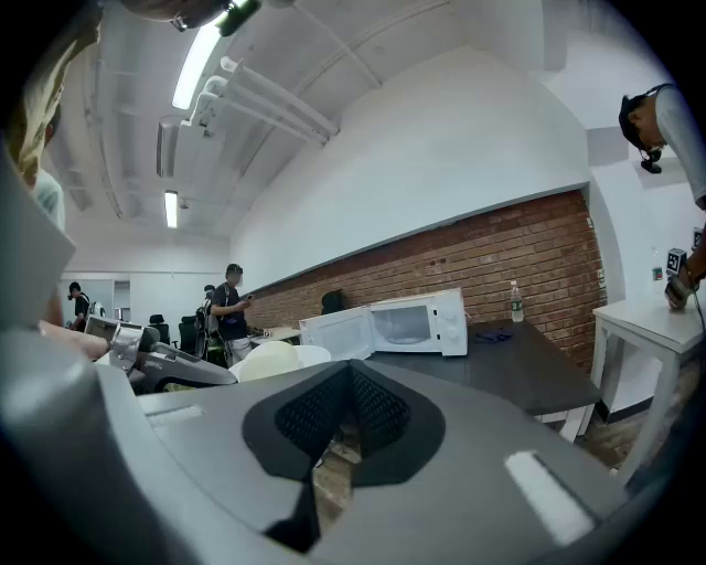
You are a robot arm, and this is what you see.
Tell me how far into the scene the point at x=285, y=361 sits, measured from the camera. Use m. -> 0.2
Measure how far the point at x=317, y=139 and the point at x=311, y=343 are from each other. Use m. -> 2.0
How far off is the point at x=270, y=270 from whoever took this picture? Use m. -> 2.2
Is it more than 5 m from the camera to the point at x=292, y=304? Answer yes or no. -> no
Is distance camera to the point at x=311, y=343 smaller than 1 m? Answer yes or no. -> yes
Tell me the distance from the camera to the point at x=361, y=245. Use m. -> 1.3
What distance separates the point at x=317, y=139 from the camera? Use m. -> 1.5
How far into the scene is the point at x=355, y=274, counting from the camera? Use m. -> 1.5
